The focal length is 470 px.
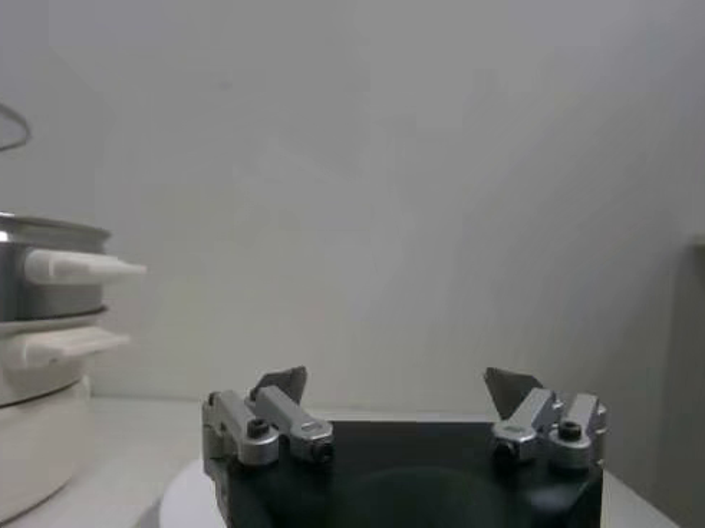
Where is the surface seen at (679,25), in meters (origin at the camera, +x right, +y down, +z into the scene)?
(0.542, -0.395, 0.747)

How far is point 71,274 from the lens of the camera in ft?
1.135

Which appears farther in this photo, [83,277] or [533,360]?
[533,360]

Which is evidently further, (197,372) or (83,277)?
(197,372)

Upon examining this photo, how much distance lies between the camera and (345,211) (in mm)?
710

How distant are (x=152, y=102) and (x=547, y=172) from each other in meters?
0.610

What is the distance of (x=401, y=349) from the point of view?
71.8 centimetres

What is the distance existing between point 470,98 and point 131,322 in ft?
1.995

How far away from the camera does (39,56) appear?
2.293ft

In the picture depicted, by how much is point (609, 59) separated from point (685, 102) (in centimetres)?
15.1

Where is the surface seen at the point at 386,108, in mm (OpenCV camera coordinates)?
(53, -237, 715)

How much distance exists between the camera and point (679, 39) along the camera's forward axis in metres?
0.747

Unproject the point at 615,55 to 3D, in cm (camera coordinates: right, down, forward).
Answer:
(42.7, -33.9, 73.9)

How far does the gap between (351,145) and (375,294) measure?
229 millimetres

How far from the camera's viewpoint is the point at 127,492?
399mm

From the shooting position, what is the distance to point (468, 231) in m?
0.725

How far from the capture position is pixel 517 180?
73.1cm

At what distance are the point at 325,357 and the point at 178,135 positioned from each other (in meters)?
0.392

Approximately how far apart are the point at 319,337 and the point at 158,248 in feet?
0.878

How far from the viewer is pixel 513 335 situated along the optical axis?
28.83 inches
